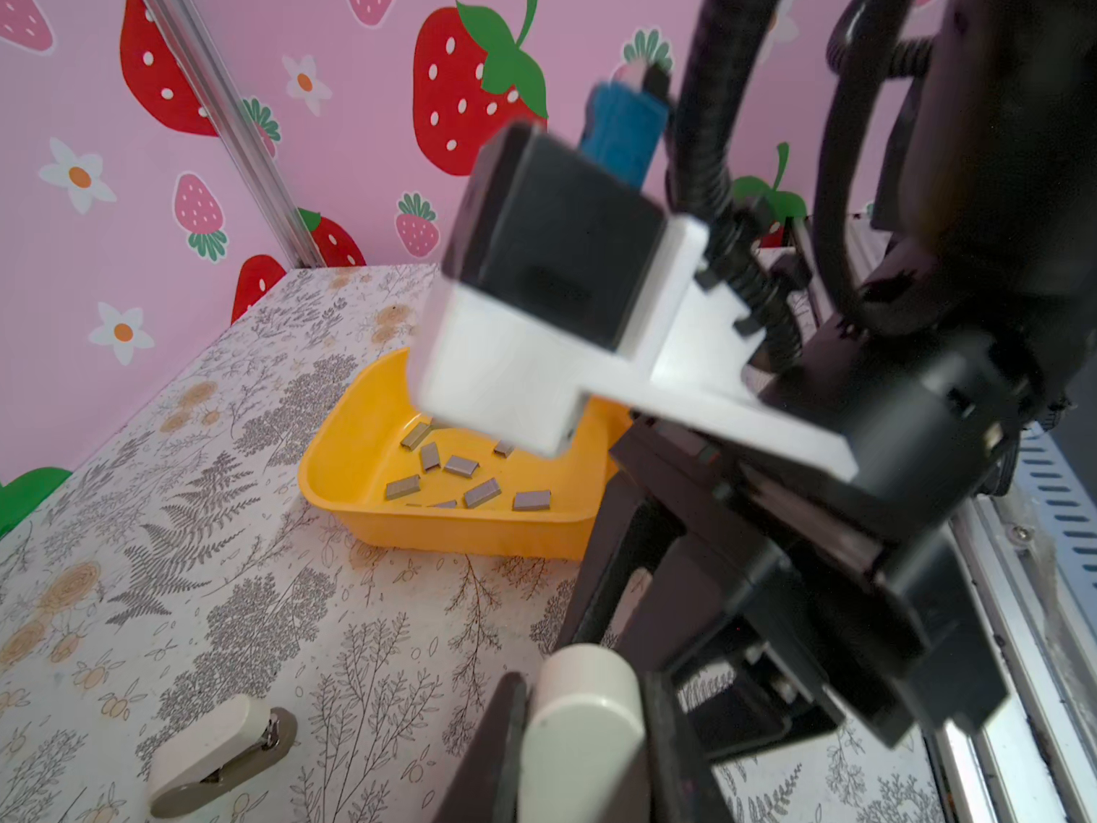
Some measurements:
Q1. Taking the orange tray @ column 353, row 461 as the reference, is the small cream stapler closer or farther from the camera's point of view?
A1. Closer

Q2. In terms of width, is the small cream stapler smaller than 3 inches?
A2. Yep

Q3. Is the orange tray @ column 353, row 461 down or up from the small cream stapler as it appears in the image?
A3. Up

